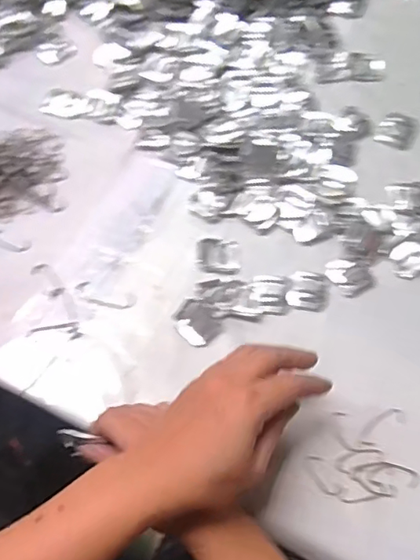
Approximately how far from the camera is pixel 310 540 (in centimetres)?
37.7

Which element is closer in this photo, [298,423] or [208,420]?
[208,420]

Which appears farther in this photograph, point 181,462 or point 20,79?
point 20,79

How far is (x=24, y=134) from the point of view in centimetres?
54.1

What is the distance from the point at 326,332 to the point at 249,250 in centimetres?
10.1

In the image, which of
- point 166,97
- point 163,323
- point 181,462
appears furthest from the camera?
point 166,97

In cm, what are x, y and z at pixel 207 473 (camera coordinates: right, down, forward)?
(-0.1, 10.8, 28.6)

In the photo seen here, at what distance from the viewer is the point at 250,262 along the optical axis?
0.484 m

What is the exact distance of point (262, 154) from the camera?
522 millimetres

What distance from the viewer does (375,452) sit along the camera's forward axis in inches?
15.93

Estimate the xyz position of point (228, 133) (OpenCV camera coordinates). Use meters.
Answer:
(0.017, -0.130, 0.529)

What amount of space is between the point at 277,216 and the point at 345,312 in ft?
0.348

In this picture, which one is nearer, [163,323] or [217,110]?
[163,323]

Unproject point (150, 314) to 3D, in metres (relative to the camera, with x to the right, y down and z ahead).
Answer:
(-0.050, 0.031, 0.454)

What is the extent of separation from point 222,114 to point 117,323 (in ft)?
0.737

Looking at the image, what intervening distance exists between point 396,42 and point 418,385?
14.47 inches

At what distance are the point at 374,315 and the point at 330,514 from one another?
0.171 m

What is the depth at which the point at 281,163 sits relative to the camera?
1.683ft

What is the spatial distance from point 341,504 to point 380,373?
4.44 inches

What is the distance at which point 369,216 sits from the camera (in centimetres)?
49.6

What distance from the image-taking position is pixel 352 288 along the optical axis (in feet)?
1.548

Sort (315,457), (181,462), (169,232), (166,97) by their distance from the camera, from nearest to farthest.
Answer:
(181,462) < (315,457) < (169,232) < (166,97)

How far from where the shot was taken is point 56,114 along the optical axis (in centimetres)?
56.2
